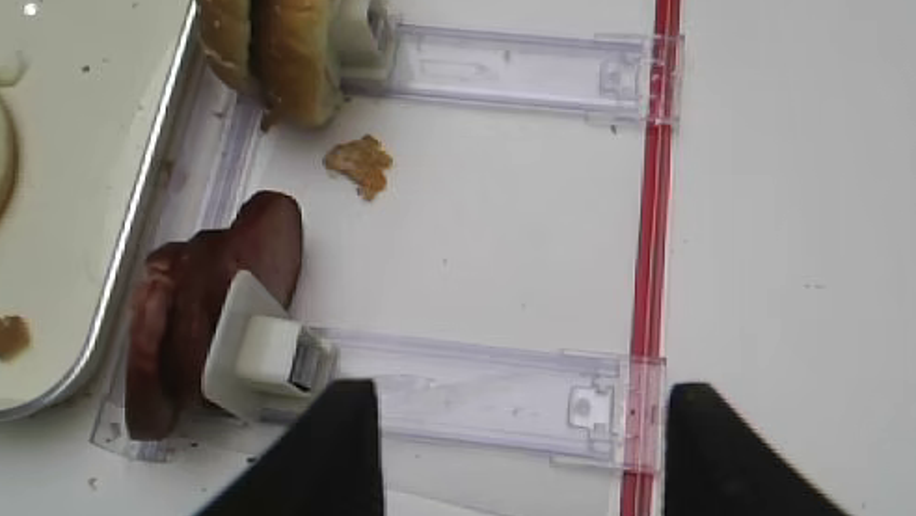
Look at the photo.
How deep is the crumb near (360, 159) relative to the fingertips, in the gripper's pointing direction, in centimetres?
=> 23.4
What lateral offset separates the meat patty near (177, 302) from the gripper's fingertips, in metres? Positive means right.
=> -0.102
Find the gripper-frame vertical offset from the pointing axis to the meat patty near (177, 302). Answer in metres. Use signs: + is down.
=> 0.054
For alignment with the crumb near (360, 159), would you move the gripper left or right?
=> left
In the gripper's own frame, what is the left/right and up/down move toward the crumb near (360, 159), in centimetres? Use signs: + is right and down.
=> (-6.2, 4.0)
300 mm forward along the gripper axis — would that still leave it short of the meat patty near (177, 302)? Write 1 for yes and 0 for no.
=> 0
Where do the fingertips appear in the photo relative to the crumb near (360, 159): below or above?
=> below
